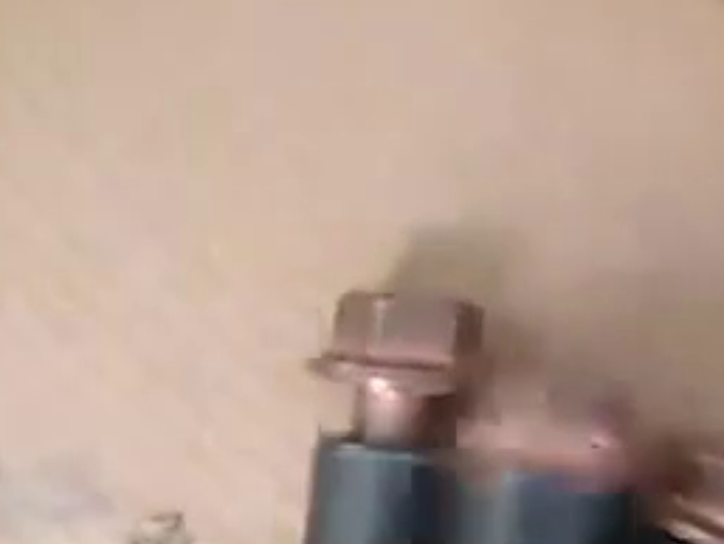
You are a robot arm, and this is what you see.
- distance from camera to the surface at (618, 88) in m? Round it. Digits only.
= 0.15
- What's the depth to the surface at (277, 18) in m? Round it. Digits only.
= 0.15
- What's the length of the vector from the cardboard box at (26, 207) to the surface at (618, 88) in m? Round it. Digits only.
= 0.07
- What is the depth value of the cardboard box at (26, 207) in m? Round it. Digits only.
= 0.16
- Straight-line distance, the surface at (392, 54) to the surface at (657, 187) in m? Round it. Digits only.
= 0.04
